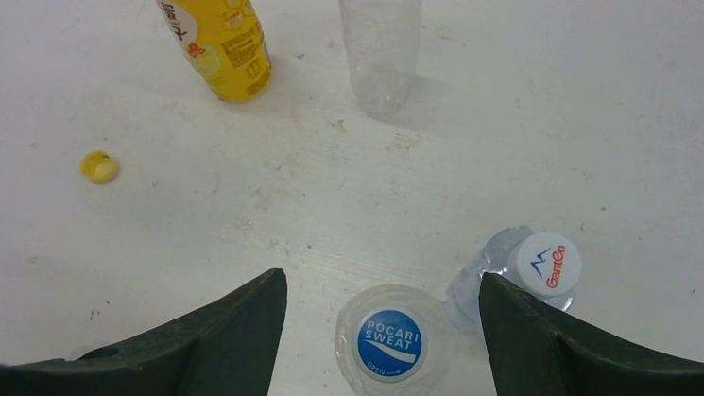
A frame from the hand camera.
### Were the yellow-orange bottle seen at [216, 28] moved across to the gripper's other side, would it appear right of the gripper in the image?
Yes.

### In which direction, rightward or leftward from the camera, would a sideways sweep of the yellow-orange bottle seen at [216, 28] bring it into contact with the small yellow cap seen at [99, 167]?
Leftward.

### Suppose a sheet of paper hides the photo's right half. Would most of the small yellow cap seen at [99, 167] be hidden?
No.

